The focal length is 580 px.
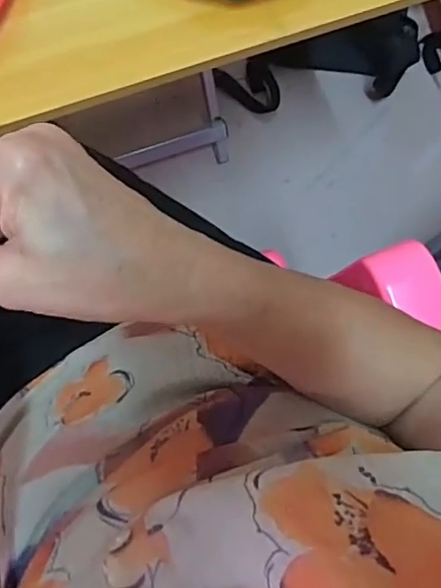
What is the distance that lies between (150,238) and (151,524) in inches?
5.54

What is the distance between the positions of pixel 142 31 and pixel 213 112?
0.409 metres

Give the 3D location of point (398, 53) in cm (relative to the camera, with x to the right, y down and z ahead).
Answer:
(29.2, -39.6, 91.5)

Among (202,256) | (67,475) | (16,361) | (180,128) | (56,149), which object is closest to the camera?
(56,149)

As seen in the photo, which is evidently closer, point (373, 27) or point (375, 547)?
point (375, 547)

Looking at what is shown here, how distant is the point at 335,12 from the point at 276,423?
1.140 feet

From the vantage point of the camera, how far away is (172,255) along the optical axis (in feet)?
0.776

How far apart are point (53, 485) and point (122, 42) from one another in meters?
0.344

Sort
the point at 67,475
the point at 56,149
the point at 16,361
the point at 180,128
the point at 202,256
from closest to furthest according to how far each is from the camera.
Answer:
the point at 56,149
the point at 202,256
the point at 67,475
the point at 16,361
the point at 180,128

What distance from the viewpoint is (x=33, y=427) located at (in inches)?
16.18

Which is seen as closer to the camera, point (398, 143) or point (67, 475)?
point (67, 475)

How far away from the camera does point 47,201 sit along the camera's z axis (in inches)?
8.44

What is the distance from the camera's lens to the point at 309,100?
3.145 ft

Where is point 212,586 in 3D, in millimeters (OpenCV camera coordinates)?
(-3, 125, 265)

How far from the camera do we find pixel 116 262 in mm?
223

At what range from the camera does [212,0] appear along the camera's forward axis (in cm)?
45.8

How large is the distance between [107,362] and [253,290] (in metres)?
0.192

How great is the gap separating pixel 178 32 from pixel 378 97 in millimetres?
595

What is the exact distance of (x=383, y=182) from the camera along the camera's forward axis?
3.170 ft

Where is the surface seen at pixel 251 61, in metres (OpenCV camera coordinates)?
(0.053, -0.398, 0.952)

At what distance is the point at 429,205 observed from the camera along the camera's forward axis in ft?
3.212

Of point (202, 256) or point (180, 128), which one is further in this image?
point (180, 128)

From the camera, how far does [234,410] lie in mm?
346
